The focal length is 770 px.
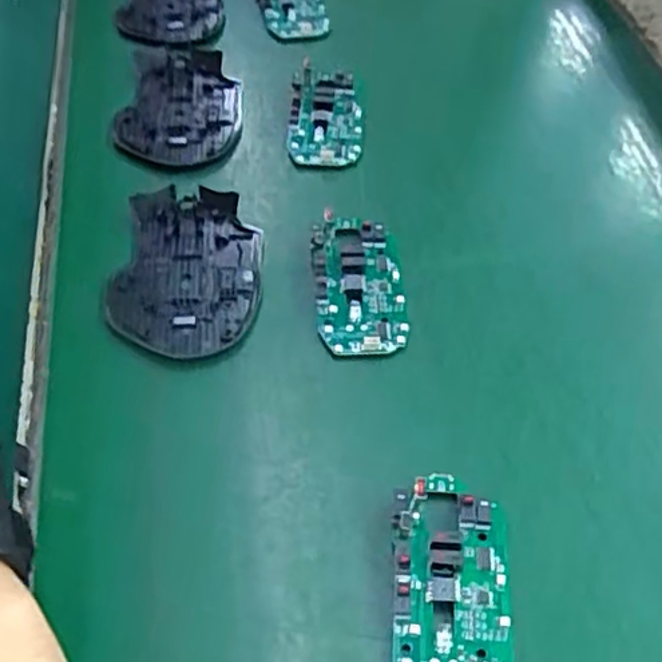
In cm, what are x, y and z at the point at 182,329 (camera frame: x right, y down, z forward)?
(-7.1, 0.3, 37.6)

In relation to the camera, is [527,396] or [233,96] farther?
[233,96]

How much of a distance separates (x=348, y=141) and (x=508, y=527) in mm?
260

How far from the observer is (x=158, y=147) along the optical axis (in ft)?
1.525

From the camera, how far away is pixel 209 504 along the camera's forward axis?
318 millimetres

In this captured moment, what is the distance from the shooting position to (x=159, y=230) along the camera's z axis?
1.366 feet

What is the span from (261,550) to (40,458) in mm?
105

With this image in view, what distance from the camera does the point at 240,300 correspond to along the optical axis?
39.2cm

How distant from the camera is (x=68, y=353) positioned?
14.40 inches

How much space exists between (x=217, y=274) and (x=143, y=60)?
0.591ft

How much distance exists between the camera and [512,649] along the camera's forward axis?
0.272 m

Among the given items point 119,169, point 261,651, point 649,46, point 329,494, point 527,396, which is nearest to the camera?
point 261,651

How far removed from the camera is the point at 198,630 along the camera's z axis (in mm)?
277

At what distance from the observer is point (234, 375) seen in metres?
0.363

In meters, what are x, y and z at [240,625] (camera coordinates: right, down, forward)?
(-0.035, 0.113, 0.280)

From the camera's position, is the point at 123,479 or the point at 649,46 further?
the point at 649,46

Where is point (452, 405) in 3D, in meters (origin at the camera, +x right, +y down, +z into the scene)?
(0.055, 0.037, 0.351)

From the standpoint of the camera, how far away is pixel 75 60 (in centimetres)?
52.4

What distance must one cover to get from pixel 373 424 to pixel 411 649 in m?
0.107

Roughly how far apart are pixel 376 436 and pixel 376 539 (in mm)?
54

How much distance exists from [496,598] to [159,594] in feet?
0.431

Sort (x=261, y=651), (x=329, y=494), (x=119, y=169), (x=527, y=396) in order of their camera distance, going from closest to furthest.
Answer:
(x=261, y=651) → (x=329, y=494) → (x=527, y=396) → (x=119, y=169)

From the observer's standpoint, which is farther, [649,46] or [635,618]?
[649,46]
